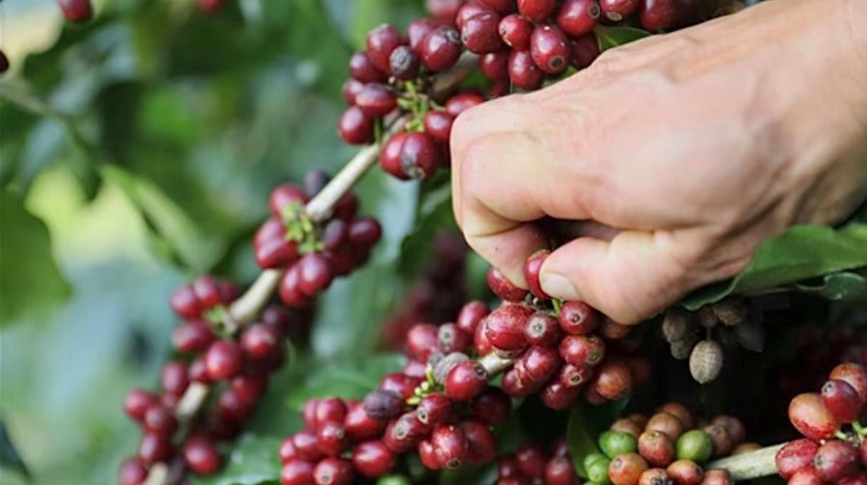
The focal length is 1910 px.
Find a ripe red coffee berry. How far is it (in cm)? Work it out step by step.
Location: (508, 327)
Opposite edges: (499, 350), (517, 303)
Apparent span = sqrt((517 - 499)**2 + (350 - 303)**2) = 50 px
Actual span ~ 1.6 cm
Depth = focal length * actual span / apparent span = 1910 * 1.6 / 50 = 61.1 cm
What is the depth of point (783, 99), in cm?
54.7
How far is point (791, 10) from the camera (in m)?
0.564
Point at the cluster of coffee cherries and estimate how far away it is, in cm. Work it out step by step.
Location: (557, 343)
Opposite edges: (487, 279), (631, 387)
Apparent span = sqrt((631 - 487)**2 + (387 - 279)**2) = 180 px
Actual span ~ 5.9 cm
Depth = focal length * actual span / apparent span = 1910 * 5.9 / 180 = 62.6 cm
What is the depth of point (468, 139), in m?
0.611
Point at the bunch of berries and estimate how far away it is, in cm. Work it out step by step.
Location: (312, 240)
Opposite edges: (262, 268), (357, 200)
Apparent span = sqrt((357 - 262)**2 + (268 - 200)**2) = 117 px
Actual span ~ 4.5 cm
Depth = focal length * actual span / apparent span = 1910 * 4.5 / 117 = 73.5 cm
